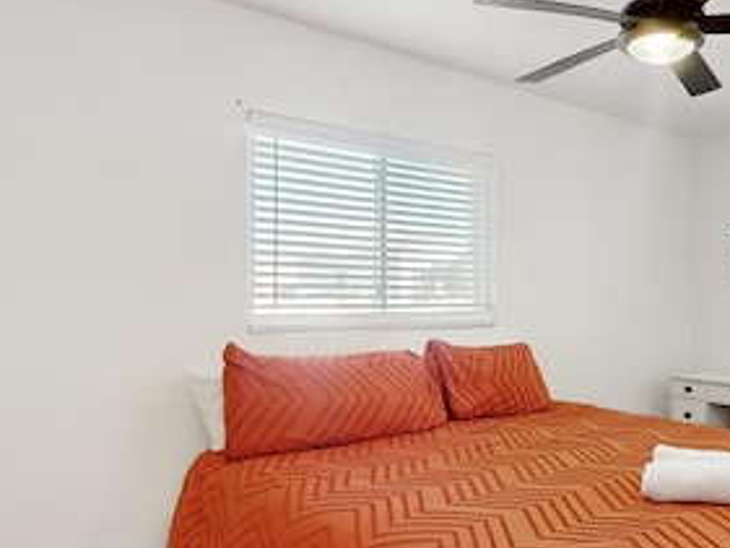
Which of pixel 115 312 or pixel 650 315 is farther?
pixel 650 315

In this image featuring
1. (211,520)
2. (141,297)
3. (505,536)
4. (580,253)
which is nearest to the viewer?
(505,536)

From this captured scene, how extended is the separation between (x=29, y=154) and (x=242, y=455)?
1277 millimetres

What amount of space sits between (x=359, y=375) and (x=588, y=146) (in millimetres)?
2338

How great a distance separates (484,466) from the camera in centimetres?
217

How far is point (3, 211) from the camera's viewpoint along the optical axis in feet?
8.08

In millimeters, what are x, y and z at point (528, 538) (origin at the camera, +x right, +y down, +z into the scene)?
(387, 616, 1493)

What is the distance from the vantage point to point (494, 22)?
2.90 meters

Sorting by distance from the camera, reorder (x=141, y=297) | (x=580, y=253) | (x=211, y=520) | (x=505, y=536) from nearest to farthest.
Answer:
(x=505, y=536) → (x=211, y=520) → (x=141, y=297) → (x=580, y=253)

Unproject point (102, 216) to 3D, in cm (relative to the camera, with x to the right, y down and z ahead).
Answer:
(-94, -20, 263)

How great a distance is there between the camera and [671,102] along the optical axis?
3886 millimetres

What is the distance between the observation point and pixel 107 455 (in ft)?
8.57

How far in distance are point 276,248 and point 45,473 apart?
3.97 feet

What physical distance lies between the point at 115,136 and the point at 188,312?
2.34ft

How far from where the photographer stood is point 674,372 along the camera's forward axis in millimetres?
4464

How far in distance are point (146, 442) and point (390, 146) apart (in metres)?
1.72

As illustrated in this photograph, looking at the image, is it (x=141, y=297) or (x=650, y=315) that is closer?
(x=141, y=297)

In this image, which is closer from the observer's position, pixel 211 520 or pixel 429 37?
pixel 211 520

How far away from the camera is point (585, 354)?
13.2ft

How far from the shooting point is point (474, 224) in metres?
3.62

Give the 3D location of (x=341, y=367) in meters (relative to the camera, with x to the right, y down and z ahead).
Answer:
(-0.07, 0.38, 2.70)

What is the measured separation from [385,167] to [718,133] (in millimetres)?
2691

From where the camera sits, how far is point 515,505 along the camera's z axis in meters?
1.75
